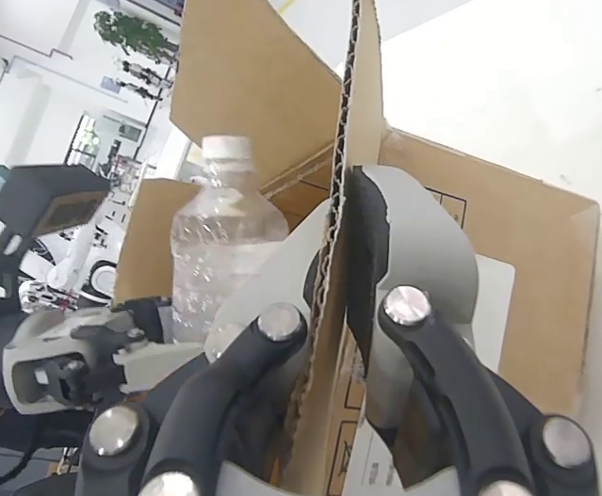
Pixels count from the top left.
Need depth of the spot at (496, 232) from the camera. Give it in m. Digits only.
0.21
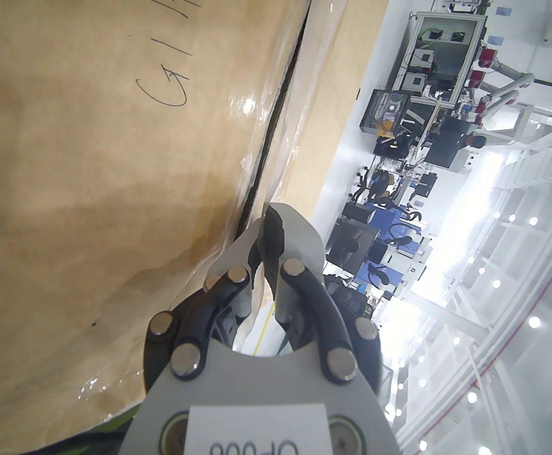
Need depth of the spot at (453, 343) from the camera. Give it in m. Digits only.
4.66
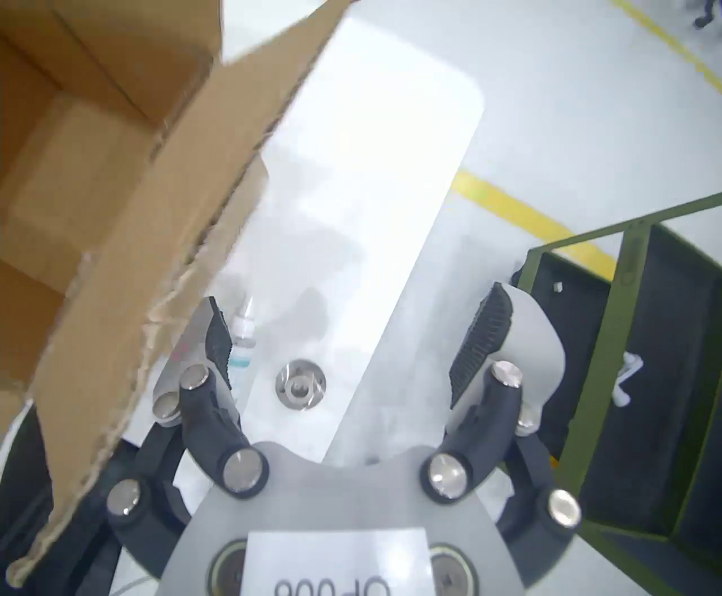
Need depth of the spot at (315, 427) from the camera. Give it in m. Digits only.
0.30
